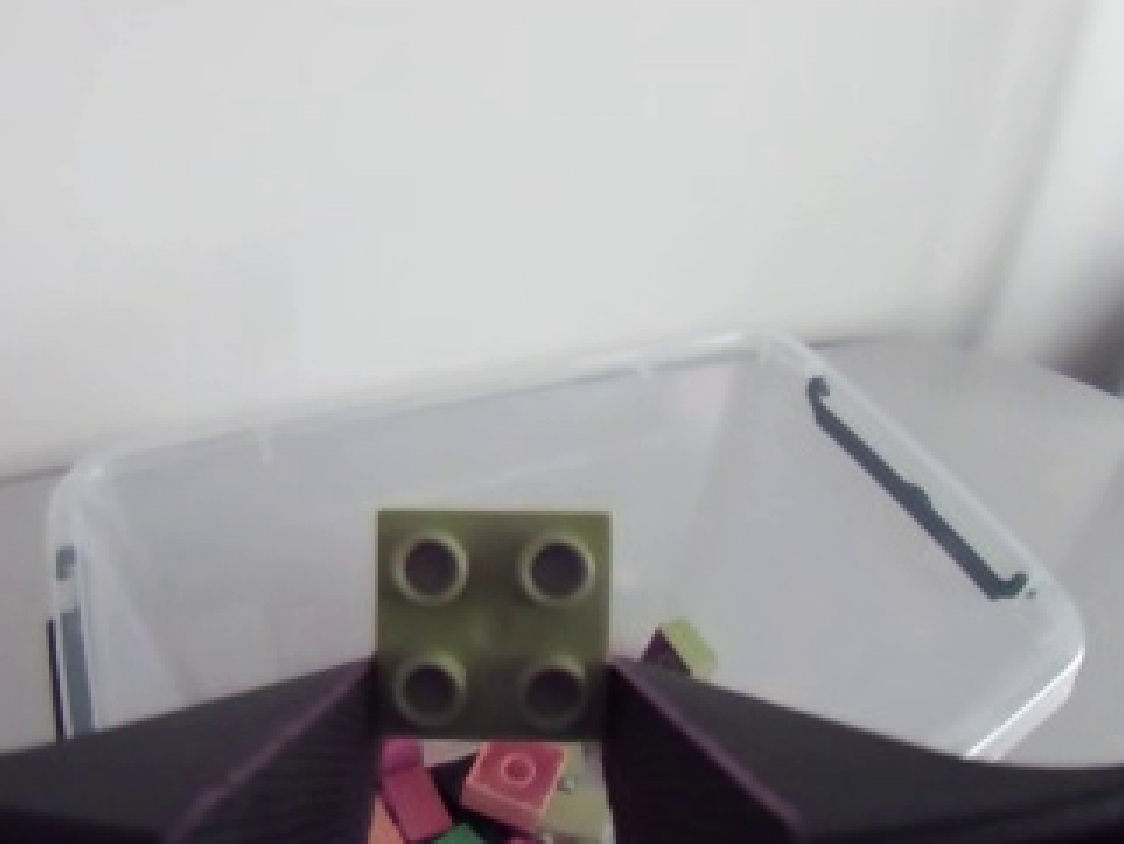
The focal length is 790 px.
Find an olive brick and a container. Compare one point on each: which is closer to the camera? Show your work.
Olive brick: pixel (491, 621), depth ≈ 10.0 cm
Container: pixel (873, 474), depth ≈ 28.0 cm
Comparison: 10.0 < 28.0
Closer: olive brick
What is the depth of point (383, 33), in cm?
38.8
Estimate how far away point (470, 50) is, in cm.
41.3
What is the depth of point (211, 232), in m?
0.427
